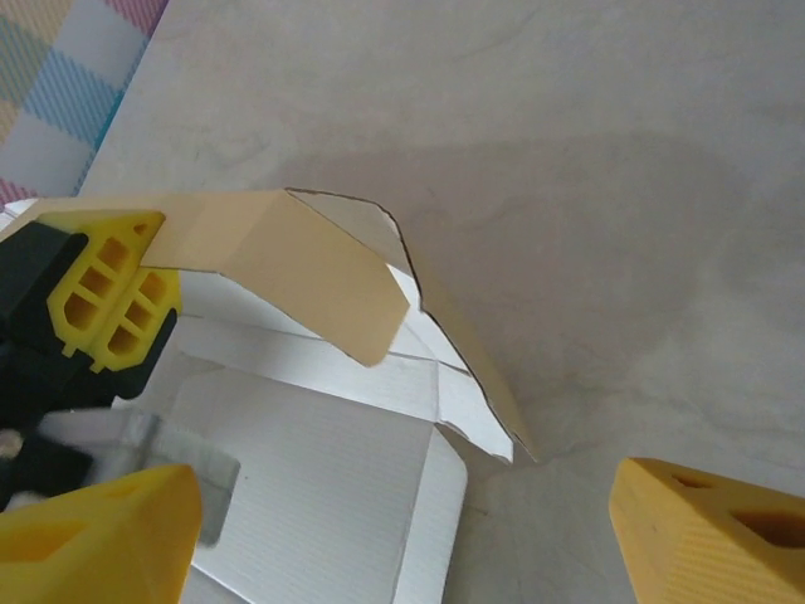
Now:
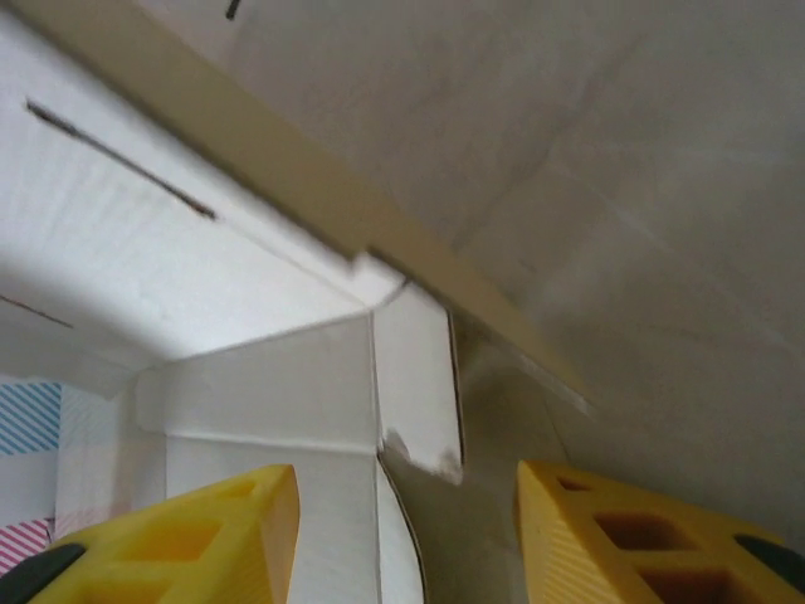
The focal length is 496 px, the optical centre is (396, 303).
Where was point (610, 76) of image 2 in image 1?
[581, 448]
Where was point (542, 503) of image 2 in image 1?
on the gripper
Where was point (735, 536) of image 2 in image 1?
on the gripper
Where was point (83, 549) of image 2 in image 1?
on the gripper
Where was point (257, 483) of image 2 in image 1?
on the gripper
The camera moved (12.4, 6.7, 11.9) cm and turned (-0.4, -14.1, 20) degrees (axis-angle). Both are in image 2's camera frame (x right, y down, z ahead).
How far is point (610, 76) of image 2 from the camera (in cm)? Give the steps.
Match in image 1: (581, 448)
Lens distortion: small
With the camera's turn undone = (581, 448) rotated by (0.4, 14.1, -20) degrees = (781, 360)
Disparity in y = 360 − 76 = 284 px
Pixels from centre = 360 − 303 = 57 px
Depth = (focal length × move down − pixels from centre × move ahead) / disparity = (496 × 6.7 − 57 × 11.9) / 284 = (3323.2 − 678.3) / 284 = 2644.9 / 284 = 9.3 cm
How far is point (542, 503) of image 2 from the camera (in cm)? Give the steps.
Match in image 1: it moves with the camera, so can't triangulate
Depth by eye ≈ 7.5 cm
